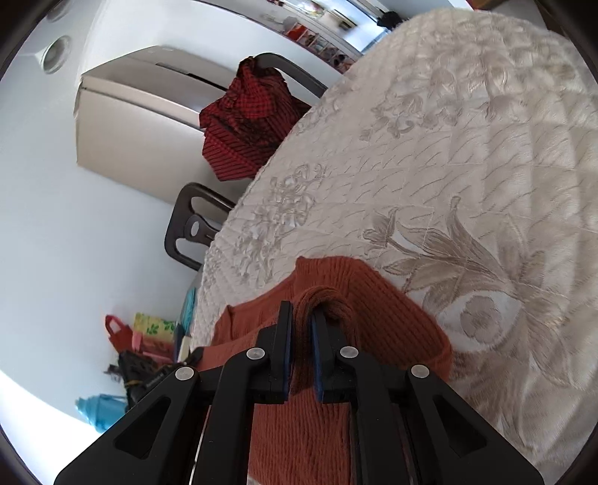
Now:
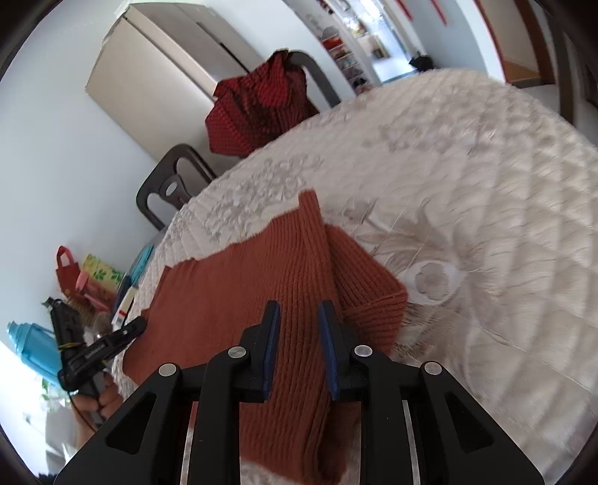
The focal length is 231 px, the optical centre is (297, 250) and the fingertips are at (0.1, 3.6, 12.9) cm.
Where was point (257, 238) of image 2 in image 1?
[285, 283]
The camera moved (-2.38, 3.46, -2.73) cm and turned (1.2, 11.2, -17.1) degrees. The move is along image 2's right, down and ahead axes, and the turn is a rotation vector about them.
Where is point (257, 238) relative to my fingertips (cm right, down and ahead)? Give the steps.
Match in image 1: (285, 283)
Lens distortion: small
With the camera's turn undone = (285, 283) rotated by (-1.2, -11.2, 17.1) degrees = (229, 277)
Parallax in y = 277 - 238 = 39 px
Pixels from centre = 277 - 250 = 27 px
Depth = (focal length × move down - pixels from centre × move ahead) / parallax = (231 × 3.46 - 27 × (-2.73)) / 39 = (799.26 - (-73.71)) / 39 = 872.97 / 39 = 22.4 cm
Right of the camera = (x - centre x) × depth / focal length = (257 - 297) × 22.4 / 231 = -3.9 cm
Down from the camera = (y - centre y) × depth / focal length = (238 - 250) × 22.4 / 231 = -1.2 cm
Offset = (right, down, depth) - fingertips = (-3.9, -1.2, 22.4) - (0.1, 3.6, 12.9) = (-4.0, -4.8, 9.5) cm
Is that point where the fingertips would close? no
